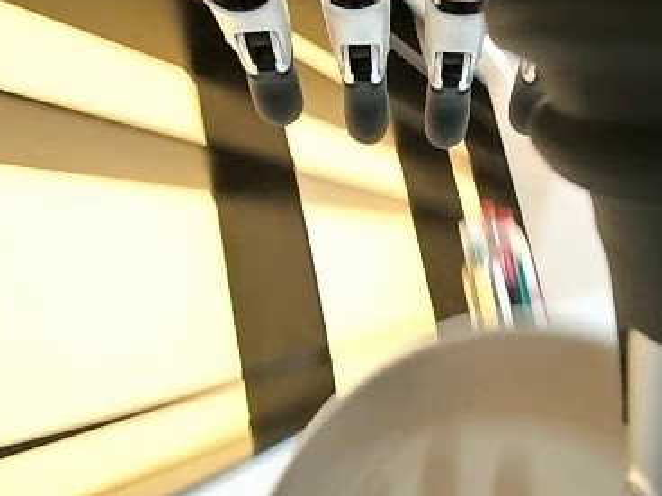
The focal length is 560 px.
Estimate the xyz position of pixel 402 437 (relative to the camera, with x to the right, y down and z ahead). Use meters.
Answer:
(0.026, 0.067, 0.202)

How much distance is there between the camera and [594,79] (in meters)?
0.058

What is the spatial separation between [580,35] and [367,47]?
0.125m

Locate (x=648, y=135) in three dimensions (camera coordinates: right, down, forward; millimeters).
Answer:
(34, -12, 57)

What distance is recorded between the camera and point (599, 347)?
171 mm

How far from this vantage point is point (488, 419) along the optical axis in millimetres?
201

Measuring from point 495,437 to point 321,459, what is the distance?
6.2 centimetres

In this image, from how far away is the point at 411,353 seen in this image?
0.197m

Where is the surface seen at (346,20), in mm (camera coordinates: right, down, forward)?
(5, -66, 163)

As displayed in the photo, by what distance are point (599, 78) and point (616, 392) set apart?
14.9 cm

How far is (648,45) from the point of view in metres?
0.051

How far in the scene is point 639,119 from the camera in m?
0.057

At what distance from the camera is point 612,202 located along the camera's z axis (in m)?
0.065

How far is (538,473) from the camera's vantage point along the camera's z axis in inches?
7.63

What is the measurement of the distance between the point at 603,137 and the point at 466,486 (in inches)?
6.69

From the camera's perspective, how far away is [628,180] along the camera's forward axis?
59mm

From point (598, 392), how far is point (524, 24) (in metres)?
0.155
